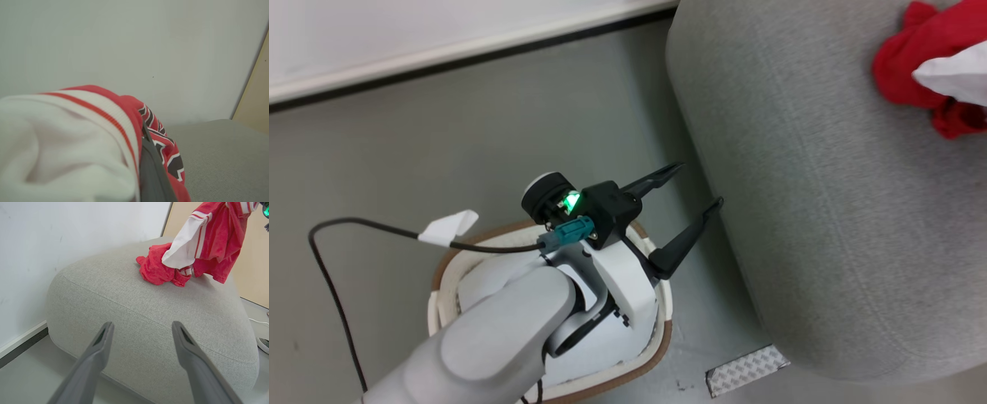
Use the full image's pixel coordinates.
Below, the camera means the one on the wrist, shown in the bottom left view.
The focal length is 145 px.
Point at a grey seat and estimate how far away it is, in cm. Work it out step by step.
Position in the image: (127, 290)
Edges: (68, 265), (256, 377)
Apparent size = sqrt((256 - 68)**2 + (377 - 265)**2) = 219 px
Real size ~ 48.6 cm
Distance = focal length * real size / apparent size = 145 * 48.6 / 219 = 32.2 cm
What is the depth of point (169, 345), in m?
0.281
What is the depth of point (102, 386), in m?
0.447
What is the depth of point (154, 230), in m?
1.213
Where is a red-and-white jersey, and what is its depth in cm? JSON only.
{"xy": [210, 237], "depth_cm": 30.9}
